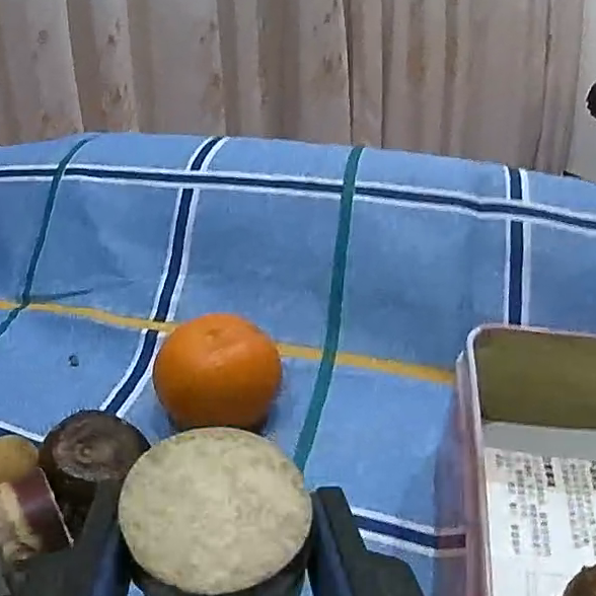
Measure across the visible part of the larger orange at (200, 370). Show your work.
True size ≈ 4.6 cm
Opposite edges: (153, 370), (281, 372)
Apparent size = sqrt((281 - 153)^2 + (372 - 370)^2) = 128 px
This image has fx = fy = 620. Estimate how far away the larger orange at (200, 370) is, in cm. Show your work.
Distance from the camera = focal length * true size / apparent size = 620 * 4.6 / 128 = 22.3 cm
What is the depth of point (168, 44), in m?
1.068
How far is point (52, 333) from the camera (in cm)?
28.9
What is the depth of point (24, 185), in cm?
33.3
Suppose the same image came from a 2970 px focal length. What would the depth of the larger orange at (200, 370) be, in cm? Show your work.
Distance from the camera = focal length * true size / apparent size = 2970 * 4.6 / 128 = 106.7 cm
